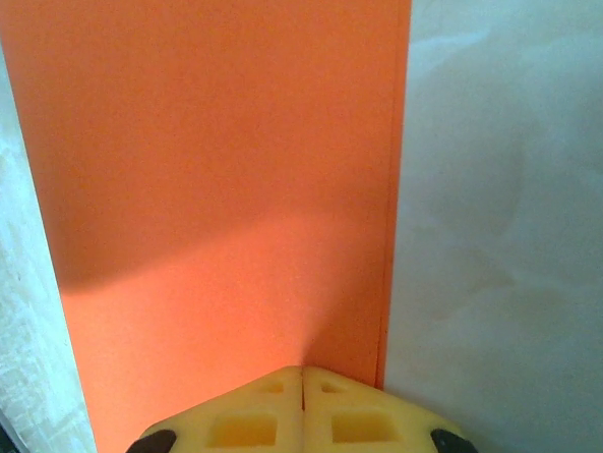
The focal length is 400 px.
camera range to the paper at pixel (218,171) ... 9 cm
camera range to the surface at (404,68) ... 6 cm
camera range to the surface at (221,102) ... 9 cm
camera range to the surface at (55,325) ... 21 cm
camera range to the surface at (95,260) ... 15 cm
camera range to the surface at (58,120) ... 14 cm
